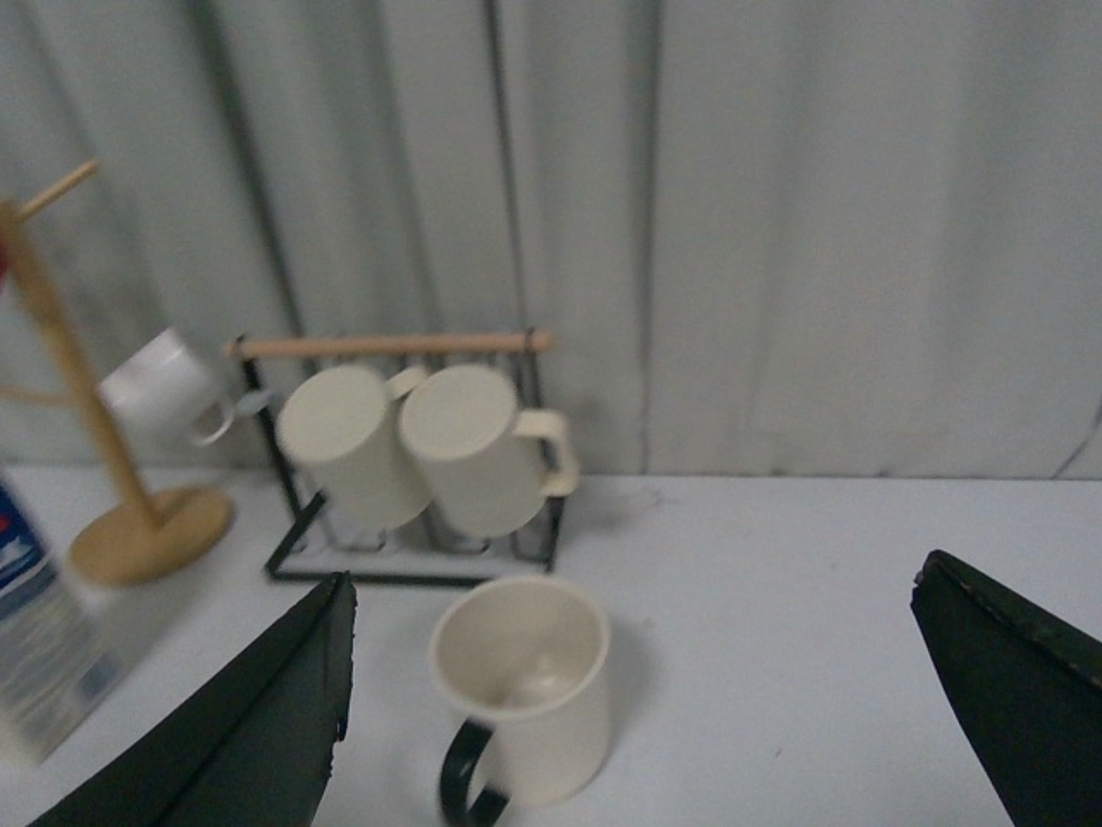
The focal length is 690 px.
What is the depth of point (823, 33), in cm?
40.0
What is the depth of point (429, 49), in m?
0.42
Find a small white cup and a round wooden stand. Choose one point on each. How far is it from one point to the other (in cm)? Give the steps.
Small white cup: at (334, 429), depth ≈ 42.5 cm
Round wooden stand: at (116, 552), depth ≈ 57.0 cm
Gap across the image ≈ 25.3 cm
Depth gap = 57.0 - 42.5 = 14.5 cm
Straight-line distance = √(gap across the image² + depth gap²) = √(25.3² + 14.5²) = 29.2 cm
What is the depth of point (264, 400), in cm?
45.1
